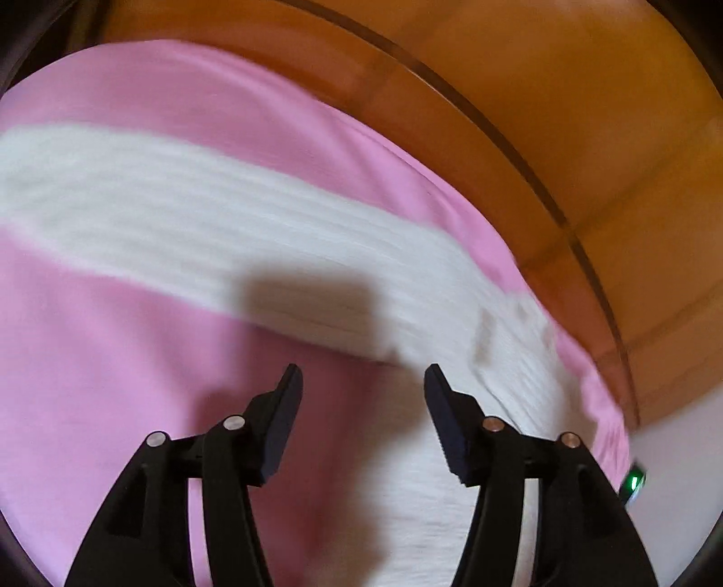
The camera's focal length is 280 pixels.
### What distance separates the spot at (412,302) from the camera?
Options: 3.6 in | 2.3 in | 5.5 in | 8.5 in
8.5 in

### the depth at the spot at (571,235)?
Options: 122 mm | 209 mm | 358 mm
358 mm

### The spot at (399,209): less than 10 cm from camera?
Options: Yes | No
No

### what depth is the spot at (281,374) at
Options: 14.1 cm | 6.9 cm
14.1 cm

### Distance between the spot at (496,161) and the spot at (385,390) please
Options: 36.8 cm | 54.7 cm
36.8 cm

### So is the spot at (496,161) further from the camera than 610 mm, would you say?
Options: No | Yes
No

